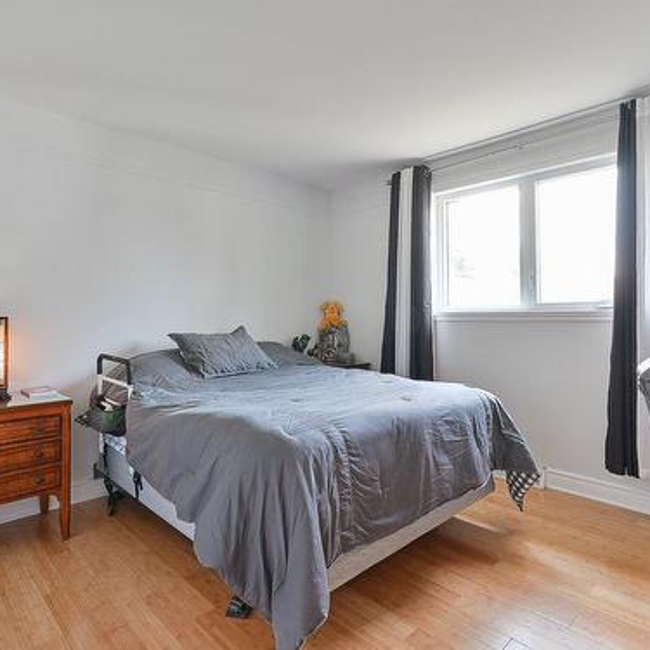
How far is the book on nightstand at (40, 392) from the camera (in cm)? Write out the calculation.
Edges: (21, 393), (59, 392)
Real span: about 20.8 cm
Span in pixels = sqrt((59 - 21)^2 + (393 - 392)^2) = 38 px
Focal length: about 450 px
Depth = focal length * real span / span in pixels = 450 * 20.8 / 38 = 246.3 cm
